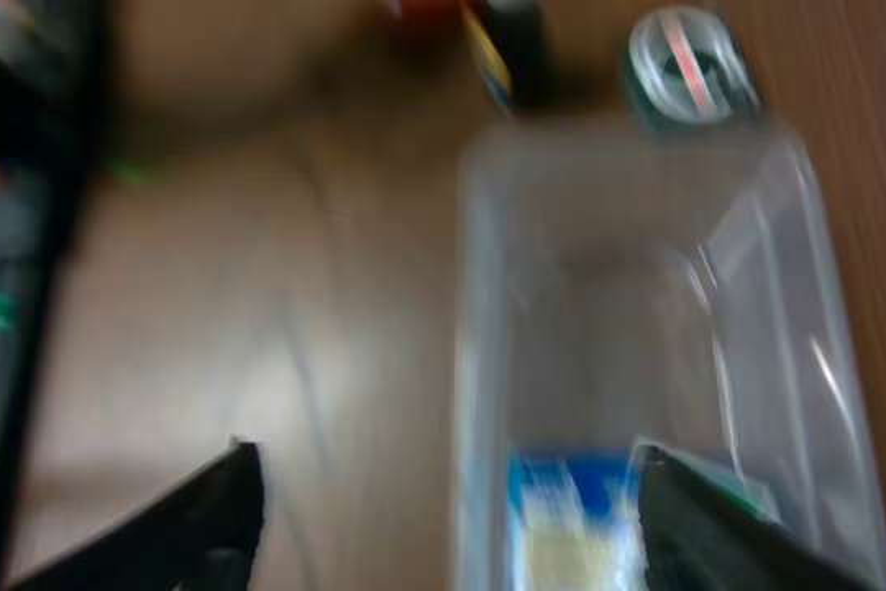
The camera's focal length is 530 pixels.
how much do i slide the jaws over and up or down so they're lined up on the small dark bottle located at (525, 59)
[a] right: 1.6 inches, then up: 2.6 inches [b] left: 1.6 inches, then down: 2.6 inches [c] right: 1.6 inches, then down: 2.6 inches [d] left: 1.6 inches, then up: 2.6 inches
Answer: a
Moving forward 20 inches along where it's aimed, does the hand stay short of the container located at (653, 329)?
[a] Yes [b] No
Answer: b
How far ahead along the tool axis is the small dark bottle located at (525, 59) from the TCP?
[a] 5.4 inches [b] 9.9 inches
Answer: b
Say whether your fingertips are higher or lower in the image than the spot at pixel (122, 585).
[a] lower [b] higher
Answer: b
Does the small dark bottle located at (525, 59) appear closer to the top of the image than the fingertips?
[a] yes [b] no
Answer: a
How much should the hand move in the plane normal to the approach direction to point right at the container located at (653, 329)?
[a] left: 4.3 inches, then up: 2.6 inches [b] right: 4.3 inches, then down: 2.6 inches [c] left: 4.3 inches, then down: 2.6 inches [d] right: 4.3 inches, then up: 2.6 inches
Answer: b
